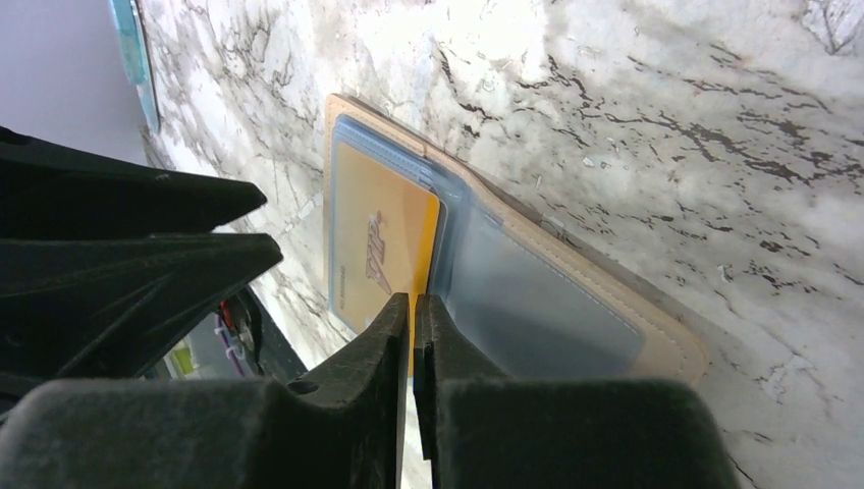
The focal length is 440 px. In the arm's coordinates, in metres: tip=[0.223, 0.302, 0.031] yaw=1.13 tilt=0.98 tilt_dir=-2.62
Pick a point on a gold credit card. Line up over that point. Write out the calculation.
Gold credit card: pixel (385, 208)
Where the gripper would land: (455, 286)
Gap right in the picture ≈ -0.027 m
Gap up in the picture ≈ 0.025 m
Picture right, in the arm's axes = (cos(yaw), sin(yaw)) = (cos(1.13), sin(1.13)) = (0.427, 0.904)
Picture up, in the arm's axes = (-sin(yaw), cos(yaw)) = (-0.904, 0.427)
Move = gap right × picture right + gap up × picture up = -0.027 × (0.427, 0.904) + 0.025 × (-0.904, 0.427) = (-0.034, -0.014) m
Target = tip + move = (0.223, 0.302) + (-0.034, -0.014) = (0.189, 0.288) m
Length of the move = √((-0.034)² + (-0.014)²) = 0.037 m
Lined up before moving (within 0.02 m)? 0.037 ≥ 0.02, so no
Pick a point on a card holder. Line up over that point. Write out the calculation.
Card holder: pixel (547, 315)
Where the gripper would land: (455, 286)
Gap right in the picture ≈ 0.043 m
Gap up in the picture ≈ 0.008 m (as if seen from straight overhead; perspective puts the point's pixel below the landing spot)
Picture right, in the arm's axes = (cos(yaw), sin(yaw)) = (cos(1.13), sin(1.13)) = (0.427, 0.904)
Picture up, in the arm's axes = (-sin(yaw), cos(yaw)) = (-0.904, 0.427)
Move = gap right × picture right + gap up × picture up = 0.043 × (0.427, 0.904) + 0.008 × (-0.904, 0.427) = (0.011, 0.042) m
Target = tip + move = (0.223, 0.302) + (0.011, 0.042) = (0.234, 0.344) m
Length of the move = √(0.011² + 0.042²) = 0.043 m
Lined up before moving (within 0.02 m)? 0.043 ≥ 0.02, so no
